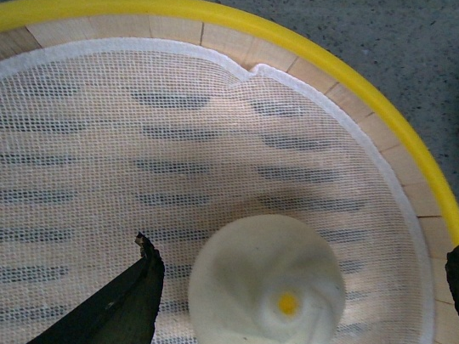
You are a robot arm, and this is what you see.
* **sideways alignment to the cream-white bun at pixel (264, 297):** left 0.4 in
